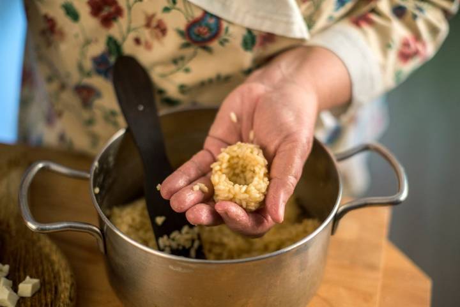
How wide does the hand have to open to take the ball of rice? -> 5.1 cm
Please tell me the depth of the black plastic spatula as seen from the camera. -> 73.4 cm
At what distance from the camera does the ball of rice appear? -> 69.5 cm
The metal pot rim, length end to end? -> 19.4 cm
Estimate the true distance between the metal pot rim at 193,260 and the black plastic spatula at 147,144. -> 17.7 cm
